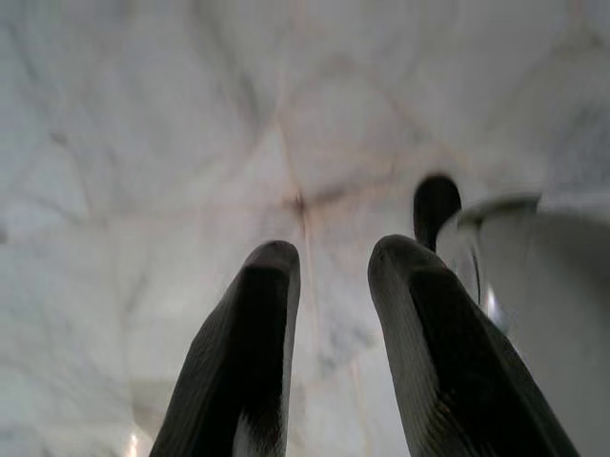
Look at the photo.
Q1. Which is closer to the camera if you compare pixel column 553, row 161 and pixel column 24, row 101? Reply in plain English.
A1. Going with pixel column 553, row 161.

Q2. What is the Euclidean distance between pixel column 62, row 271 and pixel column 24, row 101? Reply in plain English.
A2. About 0.382 m apart.

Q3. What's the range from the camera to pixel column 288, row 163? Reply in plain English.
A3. The depth is 0.661 m.

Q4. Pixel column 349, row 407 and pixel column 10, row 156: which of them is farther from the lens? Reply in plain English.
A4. My answer is pixel column 10, row 156.

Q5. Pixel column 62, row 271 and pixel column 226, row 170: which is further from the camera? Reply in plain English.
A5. Pixel column 62, row 271 sits farther back.

